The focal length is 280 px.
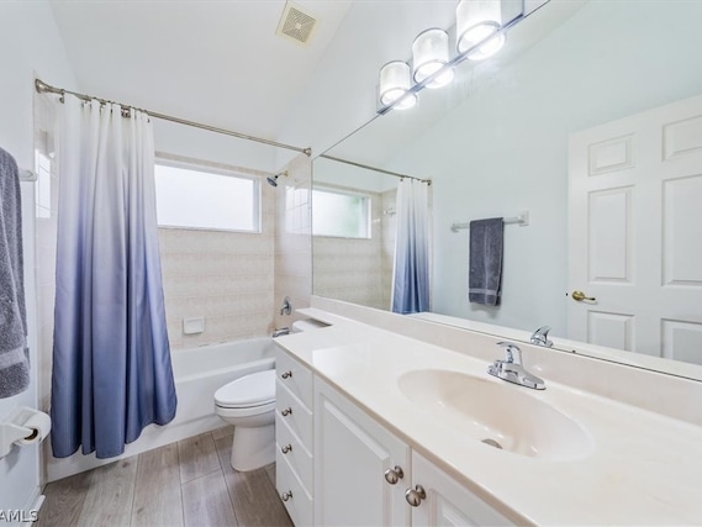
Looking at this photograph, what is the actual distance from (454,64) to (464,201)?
22.3 inches

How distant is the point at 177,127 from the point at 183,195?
0.51 m

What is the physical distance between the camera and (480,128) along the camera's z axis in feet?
3.64

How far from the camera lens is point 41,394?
1.36 m

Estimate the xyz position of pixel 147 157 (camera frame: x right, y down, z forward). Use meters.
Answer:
(-1.22, -0.63, 1.65)

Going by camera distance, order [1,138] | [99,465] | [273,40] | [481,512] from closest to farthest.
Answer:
[481,512]
[1,138]
[99,465]
[273,40]

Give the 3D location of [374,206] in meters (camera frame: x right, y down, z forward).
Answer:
(0.13, -0.33, 1.63)

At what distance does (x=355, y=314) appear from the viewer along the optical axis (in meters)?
1.66

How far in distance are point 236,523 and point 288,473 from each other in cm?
35

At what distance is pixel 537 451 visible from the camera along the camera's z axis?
2.34 ft

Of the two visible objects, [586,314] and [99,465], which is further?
[99,465]

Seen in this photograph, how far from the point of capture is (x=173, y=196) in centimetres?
223

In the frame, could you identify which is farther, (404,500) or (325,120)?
(325,120)

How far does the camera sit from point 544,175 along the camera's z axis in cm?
93

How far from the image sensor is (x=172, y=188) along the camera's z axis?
88.0 inches

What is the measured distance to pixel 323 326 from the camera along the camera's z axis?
5.72 ft

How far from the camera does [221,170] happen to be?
2.40 meters

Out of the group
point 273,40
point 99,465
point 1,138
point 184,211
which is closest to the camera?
point 1,138

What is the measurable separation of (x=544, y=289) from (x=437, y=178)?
63cm

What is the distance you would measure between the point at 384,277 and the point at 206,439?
1596 mm

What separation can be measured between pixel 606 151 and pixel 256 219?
2434mm

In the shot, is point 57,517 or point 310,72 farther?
point 310,72

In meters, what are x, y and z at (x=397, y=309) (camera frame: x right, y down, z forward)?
(0.24, 0.23, 1.43)
